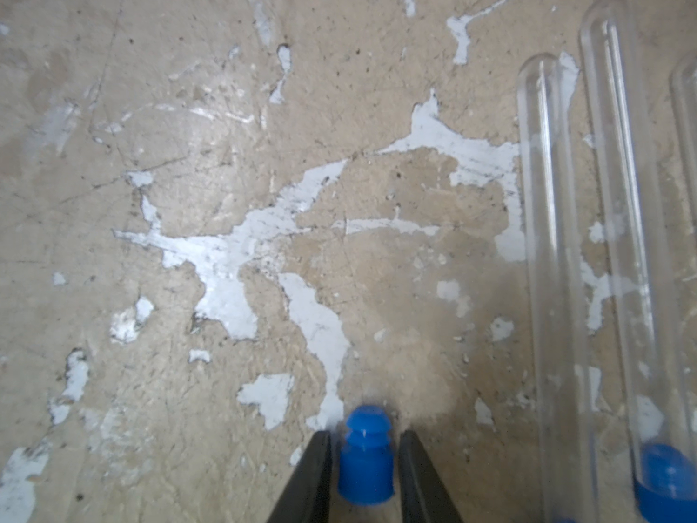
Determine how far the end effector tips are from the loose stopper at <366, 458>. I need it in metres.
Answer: 0.007m
